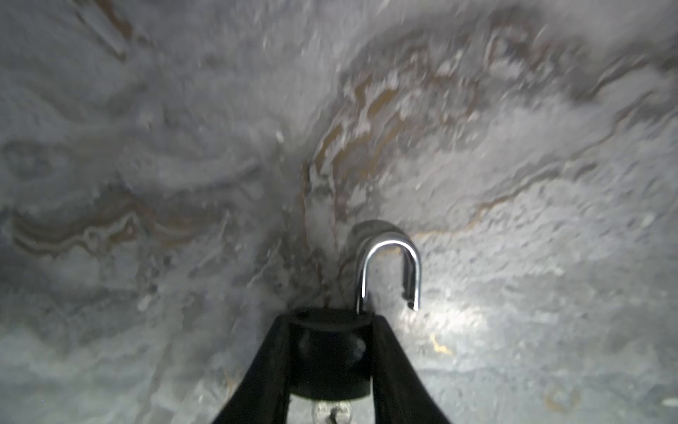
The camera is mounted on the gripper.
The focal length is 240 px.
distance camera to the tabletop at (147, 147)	9.3 cm
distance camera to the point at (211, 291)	9.7 cm
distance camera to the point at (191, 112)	9.2 cm
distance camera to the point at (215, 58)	9.0 cm
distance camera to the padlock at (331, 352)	8.4 cm
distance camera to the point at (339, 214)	9.5 cm
